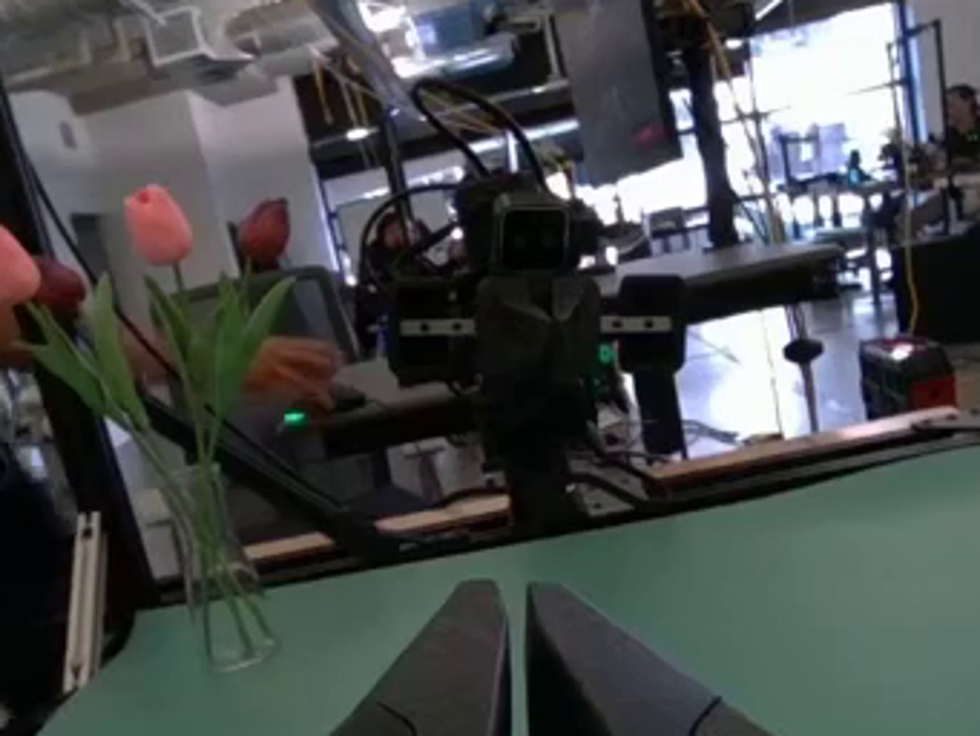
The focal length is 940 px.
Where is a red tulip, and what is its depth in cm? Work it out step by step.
Location: (150, 211)
Opposite edges: (139, 191), (175, 263)
Apparent span = sqrt((175 - 139)^2 + (263 - 191)^2) = 80 px
Actual span ≈ 4.6 cm
Distance = focal length * actual span / apparent span = 940 * 4.6 / 80 = 54.0 cm
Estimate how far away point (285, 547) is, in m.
0.824
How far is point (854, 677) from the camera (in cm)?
46.5
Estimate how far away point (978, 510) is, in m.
0.614
